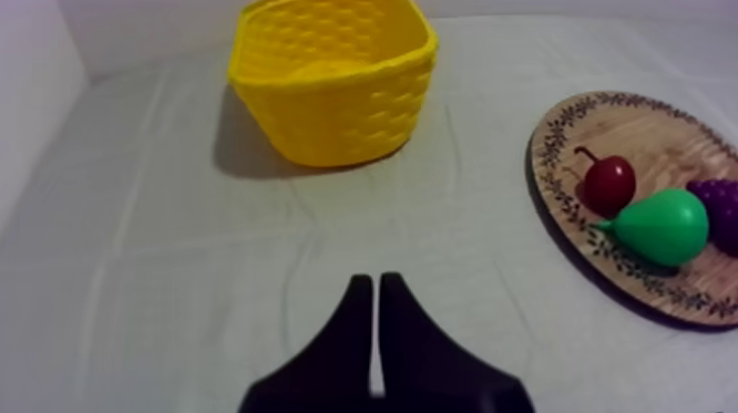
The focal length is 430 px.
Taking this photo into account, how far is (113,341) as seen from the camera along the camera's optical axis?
29.7 cm

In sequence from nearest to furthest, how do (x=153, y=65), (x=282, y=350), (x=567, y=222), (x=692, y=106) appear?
1. (x=282, y=350)
2. (x=567, y=222)
3. (x=692, y=106)
4. (x=153, y=65)

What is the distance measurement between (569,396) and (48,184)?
612 millimetres

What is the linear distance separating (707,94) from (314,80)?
60.6 centimetres

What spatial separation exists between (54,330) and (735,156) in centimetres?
77.5

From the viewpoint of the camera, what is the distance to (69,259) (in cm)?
35.9

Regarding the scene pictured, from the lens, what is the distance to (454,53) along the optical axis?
0.574 meters

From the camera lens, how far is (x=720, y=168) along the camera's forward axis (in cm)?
38.3

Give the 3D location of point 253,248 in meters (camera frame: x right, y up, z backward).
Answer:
(-0.100, -0.036, -0.360)

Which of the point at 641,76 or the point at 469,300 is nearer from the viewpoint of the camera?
the point at 469,300

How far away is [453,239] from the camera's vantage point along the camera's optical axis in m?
0.353

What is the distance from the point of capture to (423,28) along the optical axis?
37.6 cm

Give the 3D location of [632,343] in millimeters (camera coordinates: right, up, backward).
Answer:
(200, -104, -268)

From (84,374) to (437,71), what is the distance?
52.5 centimetres

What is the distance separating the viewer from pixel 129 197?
0.414m

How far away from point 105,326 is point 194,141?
244 millimetres

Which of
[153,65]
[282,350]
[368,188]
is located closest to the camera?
[282,350]

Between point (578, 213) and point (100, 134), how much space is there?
0.592 m

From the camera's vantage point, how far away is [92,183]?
17.17 inches

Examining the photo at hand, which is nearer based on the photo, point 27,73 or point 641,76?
point 27,73

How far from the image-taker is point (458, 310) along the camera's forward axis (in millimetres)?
308

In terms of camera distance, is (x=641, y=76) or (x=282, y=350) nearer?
(x=282, y=350)

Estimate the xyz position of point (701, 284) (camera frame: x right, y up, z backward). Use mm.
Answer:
(293, -67, -288)
